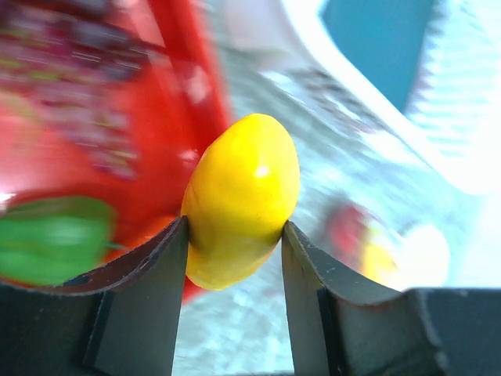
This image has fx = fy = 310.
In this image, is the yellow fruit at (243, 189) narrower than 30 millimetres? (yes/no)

No

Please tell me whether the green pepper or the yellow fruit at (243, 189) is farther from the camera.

The green pepper

